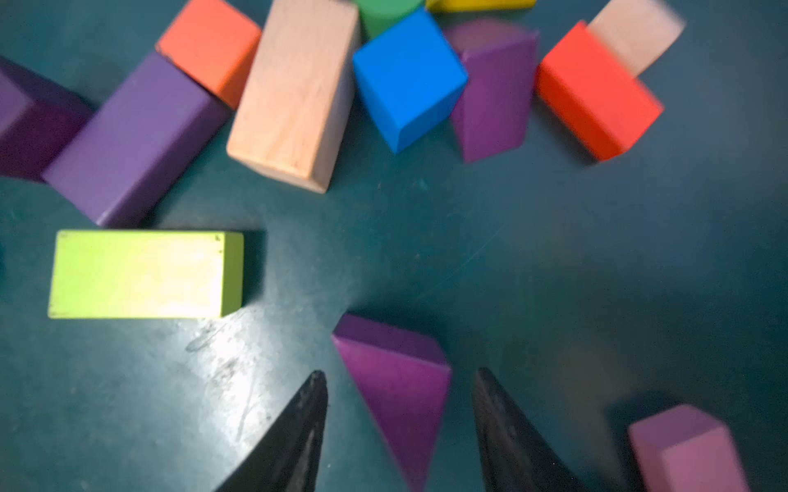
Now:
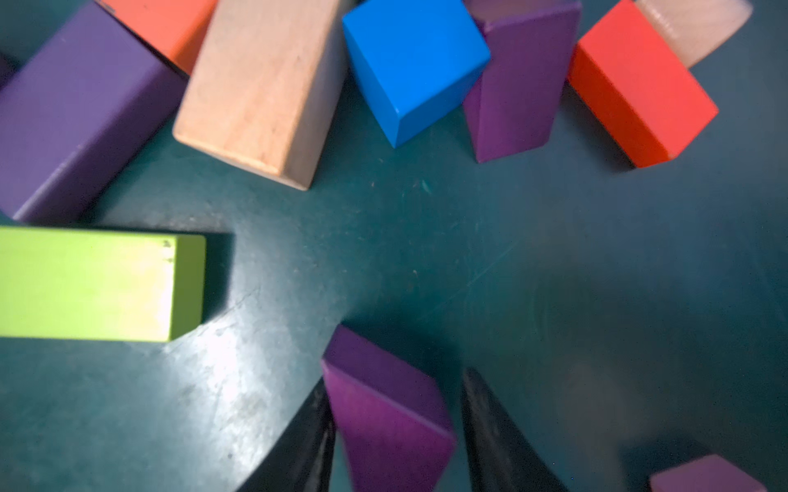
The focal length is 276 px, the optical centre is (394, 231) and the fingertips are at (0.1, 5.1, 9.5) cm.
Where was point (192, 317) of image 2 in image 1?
[235, 300]
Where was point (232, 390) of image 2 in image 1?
[268, 362]
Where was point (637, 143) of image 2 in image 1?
[597, 140]
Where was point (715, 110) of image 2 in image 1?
[660, 110]
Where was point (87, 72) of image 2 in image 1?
[152, 108]
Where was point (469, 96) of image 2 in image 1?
[455, 110]
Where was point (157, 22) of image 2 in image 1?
[206, 66]
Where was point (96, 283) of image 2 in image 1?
[161, 273]
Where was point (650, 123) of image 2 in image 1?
[605, 123]
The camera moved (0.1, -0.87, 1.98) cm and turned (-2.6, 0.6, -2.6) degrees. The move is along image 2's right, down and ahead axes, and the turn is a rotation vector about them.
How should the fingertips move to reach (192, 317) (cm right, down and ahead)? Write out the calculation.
Same point in image 1: (235, 300)
Lens distortion: small
With the camera's turn undone = (235, 300) rotated by (2.6, -0.6, 2.6) degrees = (230, 280)
Parallax in x = 230 - 192 = 38 px
Pixels from centre = 230 - 394 = -164 px
Depth = (focal length * move right - pixels from centre * move ahead) / parallax = (276 * 0.1 - (-164) * 1.98) / 38 = (27.6 - (-324.72)) / 38 = 352.32 / 38 = 9.3 cm
Right of the camera: about -6.8 cm
Down from the camera: about 2.7 cm
From the fingertips = (right, down, depth) - fingertips = (-6.8, 2.7, 9.3) - (0.1, 5.1, 9.5) = (-6.9, -2.4, -0.2) cm
Would closing now pinch that exact spot? no
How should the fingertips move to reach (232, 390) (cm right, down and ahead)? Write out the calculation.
Same point in image 1: (268, 362)
Lens distortion: small
With the camera's turn undone = (268, 362) rotated by (2.6, -0.6, 2.6) degrees = (262, 342)
Parallax in y = 342 - 390 = -48 px
Pixels from centre = 342 - 231 = 111 px
Depth = (focal length * move down - pixels from centre * move ahead) / parallax = (276 * (-0.87) - 111 * 1.98) / (-48) = (-240.12 - 219.78) / (-48) = -459.9 / (-48) = 9.6 cm
Right of the camera: about -5.6 cm
Down from the camera: about 5.2 cm
From the fingertips = (right, down, depth) - fingertips = (-5.6, 5.2, 9.6) - (0.1, 5.1, 9.5) = (-5.7, 0.1, 0.1) cm
Would closing now pinch that exact spot? no
